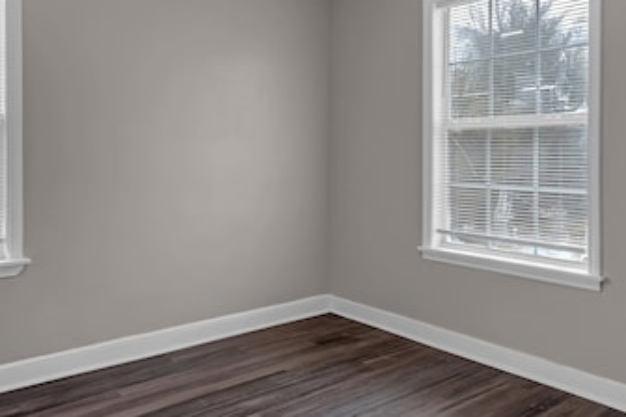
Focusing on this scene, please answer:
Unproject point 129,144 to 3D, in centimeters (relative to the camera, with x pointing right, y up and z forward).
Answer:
(-110, 39, 342)

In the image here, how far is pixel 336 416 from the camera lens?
2951 mm

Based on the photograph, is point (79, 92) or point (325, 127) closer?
point (79, 92)

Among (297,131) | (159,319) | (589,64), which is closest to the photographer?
(589,64)

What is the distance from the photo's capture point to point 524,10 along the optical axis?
11.0ft

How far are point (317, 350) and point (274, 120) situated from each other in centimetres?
159

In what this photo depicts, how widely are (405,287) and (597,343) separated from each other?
124 centimetres

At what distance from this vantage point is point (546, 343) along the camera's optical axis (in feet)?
11.1

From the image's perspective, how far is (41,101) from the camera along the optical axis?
9.96 feet

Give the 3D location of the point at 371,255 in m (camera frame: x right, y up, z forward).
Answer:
(0.41, -0.32, 4.32)

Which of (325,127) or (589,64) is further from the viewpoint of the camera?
(325,127)

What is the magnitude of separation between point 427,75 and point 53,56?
7.49ft

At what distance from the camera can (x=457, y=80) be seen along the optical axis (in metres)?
3.73

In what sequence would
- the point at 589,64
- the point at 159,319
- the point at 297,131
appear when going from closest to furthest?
the point at 589,64
the point at 159,319
the point at 297,131

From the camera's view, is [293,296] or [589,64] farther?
[293,296]

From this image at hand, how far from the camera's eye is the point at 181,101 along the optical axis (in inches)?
143

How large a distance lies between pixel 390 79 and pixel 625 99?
4.97 feet

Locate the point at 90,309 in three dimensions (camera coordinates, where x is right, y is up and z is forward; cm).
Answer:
(-128, -58, 336)

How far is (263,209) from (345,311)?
1.03 m

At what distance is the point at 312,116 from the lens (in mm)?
4406

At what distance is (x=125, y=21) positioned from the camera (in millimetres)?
3311

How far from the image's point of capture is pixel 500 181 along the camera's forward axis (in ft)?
11.7

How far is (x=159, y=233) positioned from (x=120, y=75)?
997mm
